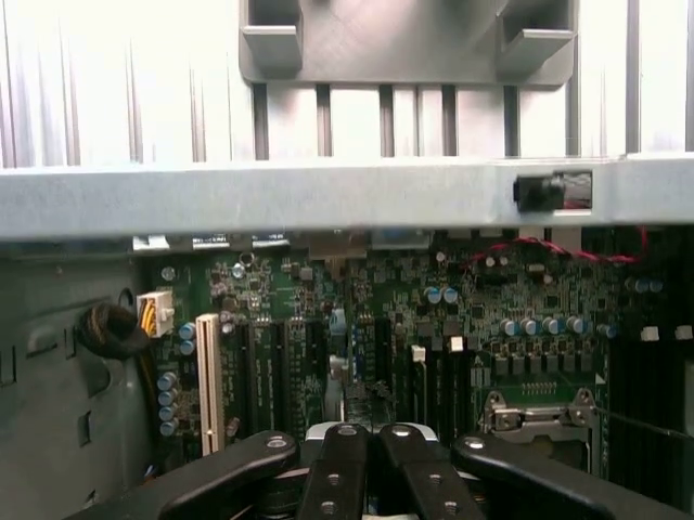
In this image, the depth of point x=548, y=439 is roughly 25.9 cm.
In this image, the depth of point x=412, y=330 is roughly 25.6 cm.
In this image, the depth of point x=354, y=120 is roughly 26.8 cm.
